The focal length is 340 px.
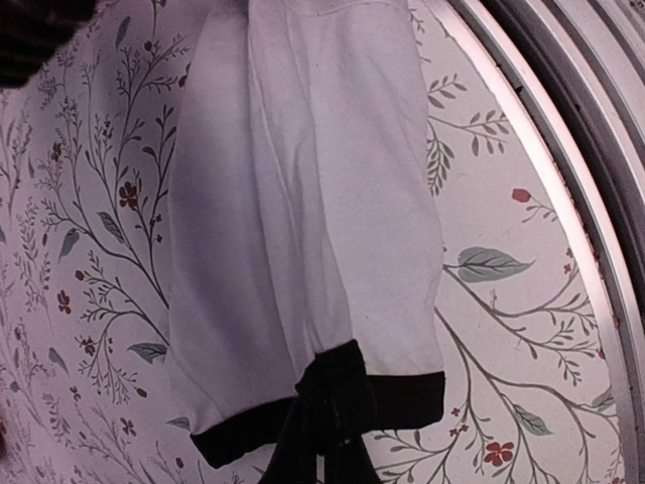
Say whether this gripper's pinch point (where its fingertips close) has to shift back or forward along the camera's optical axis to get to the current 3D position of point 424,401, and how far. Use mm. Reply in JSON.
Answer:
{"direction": "forward", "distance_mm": 32}

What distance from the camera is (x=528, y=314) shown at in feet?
0.412

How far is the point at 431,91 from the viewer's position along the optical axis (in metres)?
0.134

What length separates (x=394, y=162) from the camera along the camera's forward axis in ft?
0.397

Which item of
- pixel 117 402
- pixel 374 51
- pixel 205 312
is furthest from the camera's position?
pixel 117 402

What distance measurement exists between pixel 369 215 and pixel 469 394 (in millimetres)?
91

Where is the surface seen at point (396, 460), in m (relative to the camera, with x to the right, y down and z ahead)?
(0.037, 0.107, 0.138)

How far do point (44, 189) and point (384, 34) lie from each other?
0.238 meters

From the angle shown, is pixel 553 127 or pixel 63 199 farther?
pixel 63 199

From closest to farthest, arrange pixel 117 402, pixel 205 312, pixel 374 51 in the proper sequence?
pixel 374 51 < pixel 205 312 < pixel 117 402

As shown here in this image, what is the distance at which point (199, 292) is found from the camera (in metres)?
0.149

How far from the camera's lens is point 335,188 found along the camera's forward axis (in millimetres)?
125

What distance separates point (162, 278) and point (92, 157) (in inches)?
3.68

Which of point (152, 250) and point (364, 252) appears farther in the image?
point (152, 250)

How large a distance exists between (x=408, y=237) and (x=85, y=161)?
195 millimetres

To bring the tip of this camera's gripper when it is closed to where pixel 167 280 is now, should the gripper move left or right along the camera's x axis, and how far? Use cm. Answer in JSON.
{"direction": "left", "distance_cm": 7.8}

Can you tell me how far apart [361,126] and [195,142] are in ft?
0.253

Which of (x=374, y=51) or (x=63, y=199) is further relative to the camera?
(x=63, y=199)

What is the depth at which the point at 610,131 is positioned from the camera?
0.116 metres

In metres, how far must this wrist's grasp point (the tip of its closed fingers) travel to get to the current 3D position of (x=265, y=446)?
0.086

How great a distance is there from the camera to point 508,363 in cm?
12.7

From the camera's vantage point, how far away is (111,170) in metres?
0.173

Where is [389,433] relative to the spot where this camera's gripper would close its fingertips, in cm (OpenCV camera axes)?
(3.2, 3.9, 4.6)

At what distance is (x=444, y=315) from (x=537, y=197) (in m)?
0.064

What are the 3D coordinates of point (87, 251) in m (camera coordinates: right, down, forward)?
(-0.143, 0.009, 0.178)

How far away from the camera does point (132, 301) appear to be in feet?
0.557

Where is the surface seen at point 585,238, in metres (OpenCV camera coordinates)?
(0.129, 0.001, 0.134)
